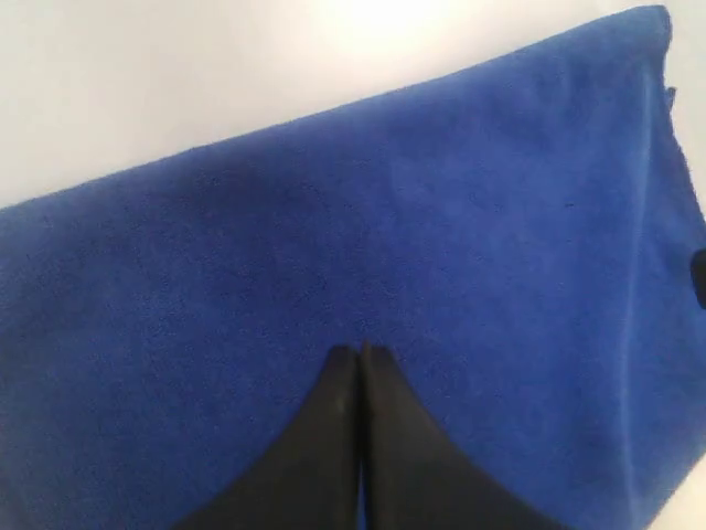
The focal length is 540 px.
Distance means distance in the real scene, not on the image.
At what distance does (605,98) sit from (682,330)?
11.4 centimetres

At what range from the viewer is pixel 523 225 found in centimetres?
22.8

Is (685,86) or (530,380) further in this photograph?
(685,86)

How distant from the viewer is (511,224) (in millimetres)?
225

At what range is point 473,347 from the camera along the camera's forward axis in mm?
199

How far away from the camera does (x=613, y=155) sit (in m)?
0.260

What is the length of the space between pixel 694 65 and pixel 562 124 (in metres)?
0.162

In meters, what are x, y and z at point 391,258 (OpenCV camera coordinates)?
(0.014, 0.007, 0.196)

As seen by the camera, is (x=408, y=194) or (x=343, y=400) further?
(x=408, y=194)

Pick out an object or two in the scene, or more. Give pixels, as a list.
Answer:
- towel [385, 220]

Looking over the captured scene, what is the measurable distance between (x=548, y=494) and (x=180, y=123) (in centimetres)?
18.5

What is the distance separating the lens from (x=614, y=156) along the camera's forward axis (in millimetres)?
260

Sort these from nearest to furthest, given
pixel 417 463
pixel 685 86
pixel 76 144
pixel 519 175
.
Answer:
1. pixel 417 463
2. pixel 76 144
3. pixel 519 175
4. pixel 685 86

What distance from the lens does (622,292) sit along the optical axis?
9.33 inches

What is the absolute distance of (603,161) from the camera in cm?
25.7

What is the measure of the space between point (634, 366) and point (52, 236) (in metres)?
0.223

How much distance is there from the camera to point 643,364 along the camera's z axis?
0.232 metres

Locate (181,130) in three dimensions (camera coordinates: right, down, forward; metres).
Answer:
(-0.060, -0.039, 0.193)
